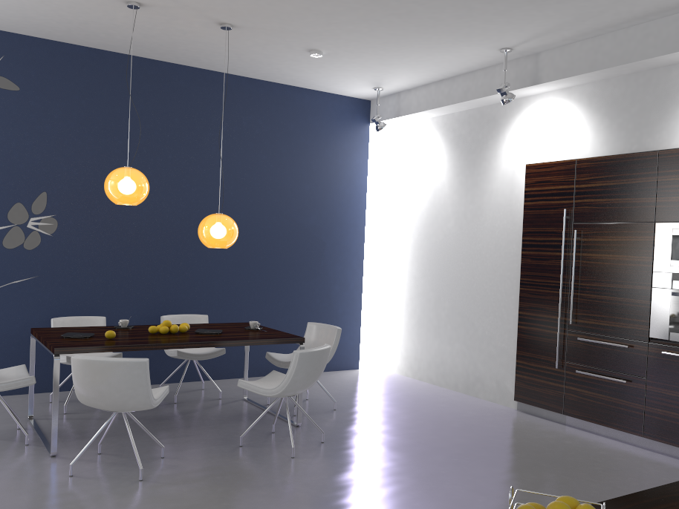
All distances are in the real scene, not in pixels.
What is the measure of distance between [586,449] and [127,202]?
4.27m

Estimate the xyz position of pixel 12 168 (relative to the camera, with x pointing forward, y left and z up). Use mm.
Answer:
(6283, 3151, 833)

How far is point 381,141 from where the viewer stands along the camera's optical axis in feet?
29.0

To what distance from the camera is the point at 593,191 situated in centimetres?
602

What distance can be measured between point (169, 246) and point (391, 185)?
3.05 metres

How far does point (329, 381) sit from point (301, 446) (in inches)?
101

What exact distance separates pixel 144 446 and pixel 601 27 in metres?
5.00

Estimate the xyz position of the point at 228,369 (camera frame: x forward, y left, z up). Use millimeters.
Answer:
(7585, 1287, -1338)

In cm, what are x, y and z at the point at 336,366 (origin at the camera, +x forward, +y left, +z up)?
(840, 4, -143)

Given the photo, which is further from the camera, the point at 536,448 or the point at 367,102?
the point at 367,102

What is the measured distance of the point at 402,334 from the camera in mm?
8347

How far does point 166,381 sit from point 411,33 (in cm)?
441

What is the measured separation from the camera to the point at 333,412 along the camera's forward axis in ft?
20.6

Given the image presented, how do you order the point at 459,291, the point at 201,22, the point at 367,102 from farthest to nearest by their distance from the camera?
the point at 367,102, the point at 459,291, the point at 201,22

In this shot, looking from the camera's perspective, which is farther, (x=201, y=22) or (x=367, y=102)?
(x=367, y=102)

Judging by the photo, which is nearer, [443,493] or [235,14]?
[443,493]

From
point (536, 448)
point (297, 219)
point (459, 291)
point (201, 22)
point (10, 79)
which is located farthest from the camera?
point (297, 219)

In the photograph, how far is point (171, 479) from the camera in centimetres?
430

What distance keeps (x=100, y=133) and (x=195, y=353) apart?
2.46 meters

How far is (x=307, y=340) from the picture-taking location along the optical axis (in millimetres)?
6678

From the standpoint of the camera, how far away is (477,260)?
23.9 feet

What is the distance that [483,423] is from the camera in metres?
6.15

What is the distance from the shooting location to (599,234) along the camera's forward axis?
596 cm
